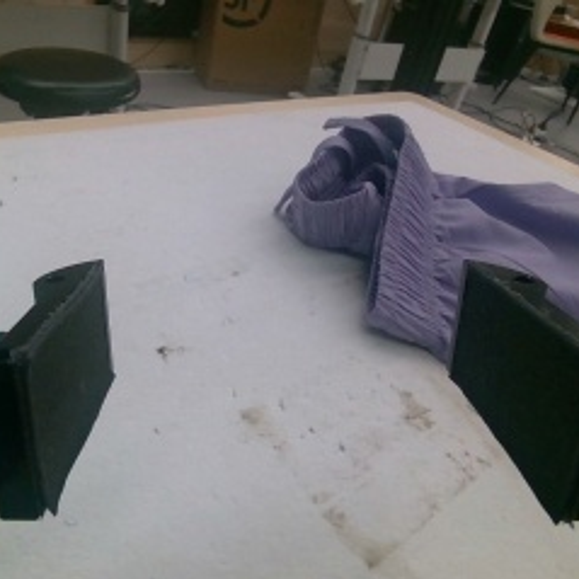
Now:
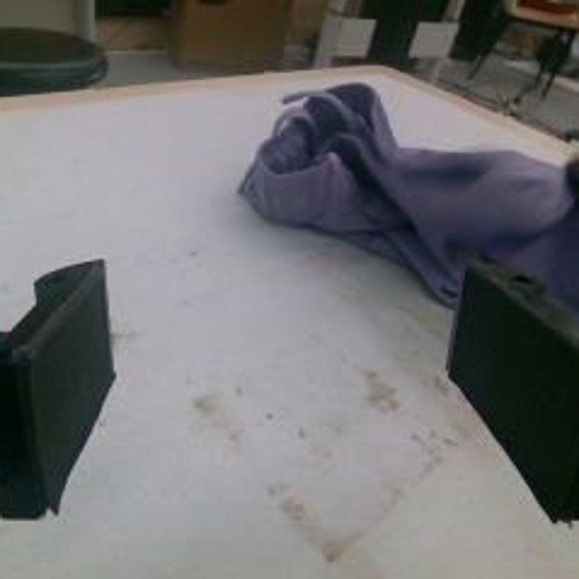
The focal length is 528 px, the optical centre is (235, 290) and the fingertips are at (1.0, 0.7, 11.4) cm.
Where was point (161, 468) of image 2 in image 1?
[212, 474]
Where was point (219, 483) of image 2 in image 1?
[266, 490]
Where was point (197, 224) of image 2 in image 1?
[238, 245]
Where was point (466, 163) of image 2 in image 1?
[502, 193]
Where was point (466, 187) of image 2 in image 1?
[498, 218]
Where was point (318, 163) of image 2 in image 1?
[354, 191]
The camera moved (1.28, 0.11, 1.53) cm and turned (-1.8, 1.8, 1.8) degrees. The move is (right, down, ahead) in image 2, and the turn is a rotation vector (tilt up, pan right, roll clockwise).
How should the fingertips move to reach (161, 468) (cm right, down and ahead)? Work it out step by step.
Same point in image 1: (212, 474)
Lens distortion: small
With the camera's turn undone = (212, 474) rotated by (1.8, -1.8, -1.8) degrees = (201, 457)
Parallax in x = 201 − 161 = 40 px
Pixels from centre = 201 − 235 = -34 px
Depth = (focal length × move right − pixels from centre × move ahead) ÷ parallax = (528 × 1.28 − (-34) × 1.53) ÷ 40 = (675.84 − (-52.02)) ÷ 40 = 727.86 ÷ 40 = 18.2 cm
Right of the camera = (x − centre x) × depth ÷ focal length = (161 − 235) × 18.2 ÷ 528 = -2.6 cm
Down from the camera = (y − centre y) × depth ÷ focal length = (468 − 290) × 18.2 ÷ 528 = 6.1 cm
Offset = (right, down, depth) − fingertips = (-2.6, 6.1, 18.2) − (1.0, 0.7, 11.4) = (-3.6, 5.4, 6.8) cm
Would the fingertips close on that exact spot? no
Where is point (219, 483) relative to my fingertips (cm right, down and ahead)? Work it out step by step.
Same point in image 1: (266, 490)
Lens distortion: small
With the camera's turn undone = (266, 490) rotated by (1.8, -1.8, -1.8) degrees = (255, 470)
Parallax in x = 255 − 219 = 36 px
Pixels from centre = 255 − 235 = 20 px
Depth = (focal length × move right − pixels from centre × move ahead) ÷ parallax = (528 × 1.28 − 20 × 1.53) ÷ 36 = (675.84 − 30.6) ÷ 36 = 645.24 ÷ 36 = 17.9 cm
Right of the camera = (x − centre x) × depth ÷ focal length = (219 − 235) × 17.9 ÷ 528 = -0.5 cm
Down from the camera = (y − centre y) × depth ÷ focal length = (483 − 290) × 17.9 ÷ 528 = 6.5 cm
Offset = (right, down, depth) − fingertips = (-0.5, 6.5, 17.9) − (1.0, 0.7, 11.4) = (-1.5, 5.8, 6.5) cm
Would the fingertips close on that exact spot? no
